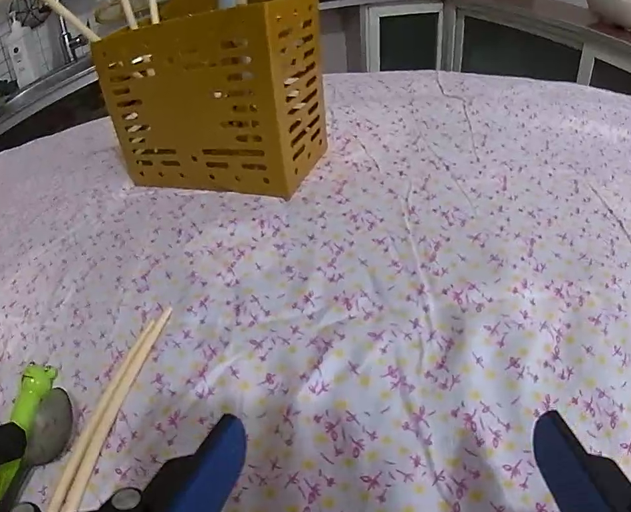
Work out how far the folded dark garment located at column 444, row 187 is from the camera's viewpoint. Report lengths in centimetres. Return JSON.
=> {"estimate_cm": null}
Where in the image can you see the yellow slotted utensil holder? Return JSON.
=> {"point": [218, 91]}
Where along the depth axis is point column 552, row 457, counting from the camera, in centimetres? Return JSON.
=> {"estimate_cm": 8.3}
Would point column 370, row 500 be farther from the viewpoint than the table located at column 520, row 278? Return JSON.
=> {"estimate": false}
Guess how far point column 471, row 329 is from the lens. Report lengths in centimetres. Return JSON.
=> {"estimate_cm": 17.5}
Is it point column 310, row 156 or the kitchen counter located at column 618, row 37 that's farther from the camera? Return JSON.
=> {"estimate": "kitchen counter located at column 618, row 37"}
